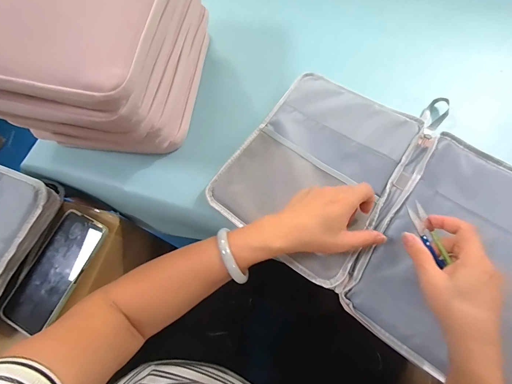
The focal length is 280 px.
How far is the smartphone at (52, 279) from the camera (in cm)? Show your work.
Edges: (92, 219), (17, 330)
Actual span across the view ≈ 19.0 cm
Span in pixels = √((92 - 17)² + (330 - 219)²) = 134 px
Depth = focal length × actual span / span in pixels = 280 × 19.0 / 134 = 39.7 cm
